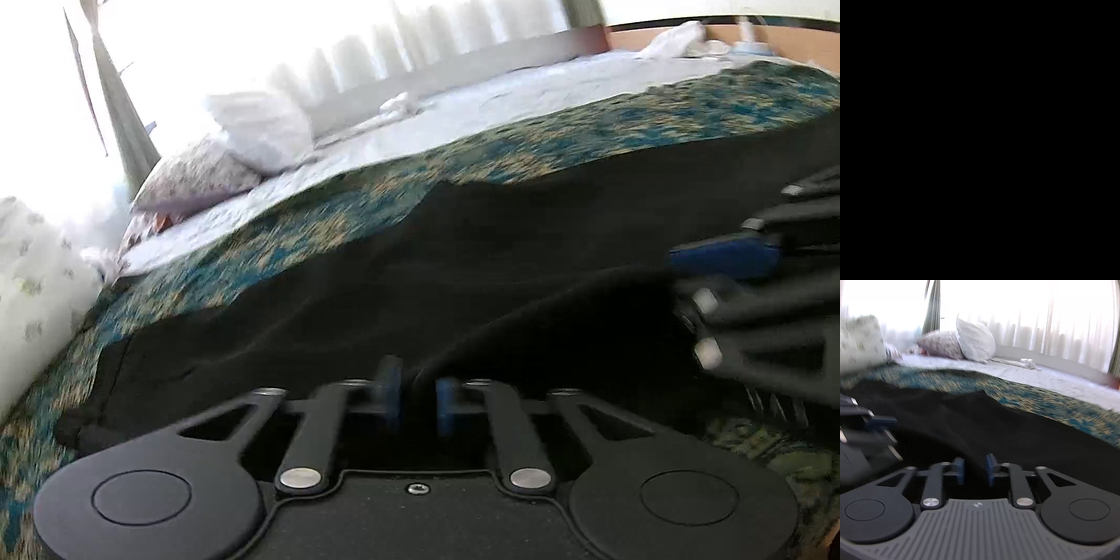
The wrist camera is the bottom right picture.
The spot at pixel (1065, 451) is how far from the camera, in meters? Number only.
0.228
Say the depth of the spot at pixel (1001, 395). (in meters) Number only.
0.448
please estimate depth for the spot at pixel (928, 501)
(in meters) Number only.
0.057
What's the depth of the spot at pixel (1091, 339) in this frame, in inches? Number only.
49.0
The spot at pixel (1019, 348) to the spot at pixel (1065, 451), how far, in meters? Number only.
1.564
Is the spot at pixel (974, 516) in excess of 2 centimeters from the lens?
yep
